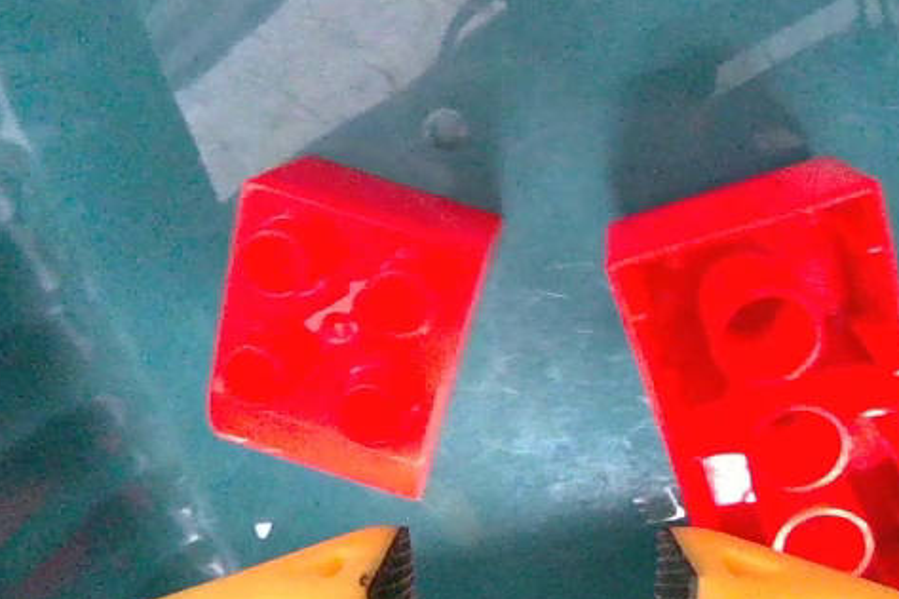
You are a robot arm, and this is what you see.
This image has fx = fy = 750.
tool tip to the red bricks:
3.7 centimeters.
